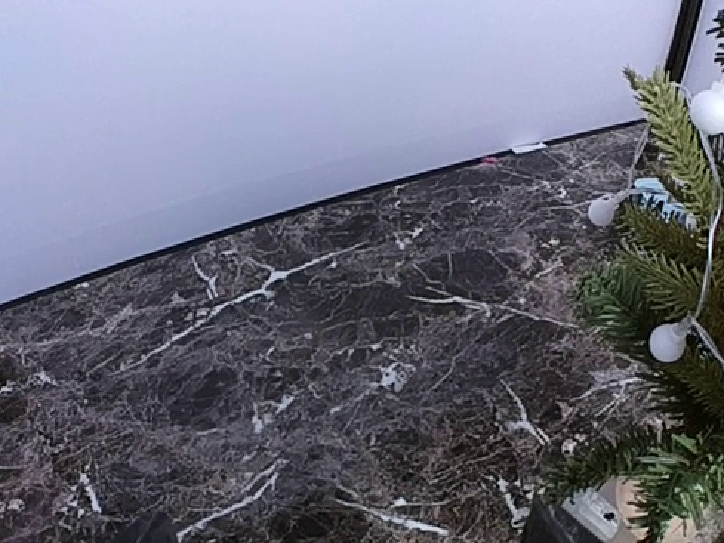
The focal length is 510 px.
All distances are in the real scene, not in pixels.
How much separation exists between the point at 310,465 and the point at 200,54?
0.384m

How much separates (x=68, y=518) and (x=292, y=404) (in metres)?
0.206

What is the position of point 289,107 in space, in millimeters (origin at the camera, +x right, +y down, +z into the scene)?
(-78, -178, 528)

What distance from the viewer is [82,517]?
0.315 m

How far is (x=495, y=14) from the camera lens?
565 millimetres

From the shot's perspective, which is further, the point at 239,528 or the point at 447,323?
the point at 447,323

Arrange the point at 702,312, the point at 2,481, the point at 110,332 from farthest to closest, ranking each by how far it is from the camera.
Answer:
the point at 110,332 → the point at 2,481 → the point at 702,312

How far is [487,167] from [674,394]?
0.491 m

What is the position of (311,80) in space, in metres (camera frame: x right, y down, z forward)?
(-0.053, -0.205, 0.519)

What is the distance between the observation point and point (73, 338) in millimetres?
440

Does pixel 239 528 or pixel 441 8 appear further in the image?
pixel 441 8

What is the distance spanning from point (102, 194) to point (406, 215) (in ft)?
1.111

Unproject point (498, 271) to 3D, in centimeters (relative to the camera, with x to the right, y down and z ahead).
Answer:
(14.1, 0.0, 51.4)

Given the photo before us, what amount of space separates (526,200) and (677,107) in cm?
47.6

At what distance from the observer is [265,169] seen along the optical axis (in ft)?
1.854

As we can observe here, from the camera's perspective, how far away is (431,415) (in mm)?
395

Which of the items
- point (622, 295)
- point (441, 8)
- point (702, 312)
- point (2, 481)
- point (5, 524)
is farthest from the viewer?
point (441, 8)

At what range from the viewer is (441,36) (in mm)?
554

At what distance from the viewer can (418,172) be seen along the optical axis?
677 millimetres

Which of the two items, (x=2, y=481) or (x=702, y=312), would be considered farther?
(x=2, y=481)

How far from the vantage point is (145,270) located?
51.1 cm

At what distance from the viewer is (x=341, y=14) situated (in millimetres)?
482

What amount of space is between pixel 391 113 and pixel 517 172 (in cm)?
19.2
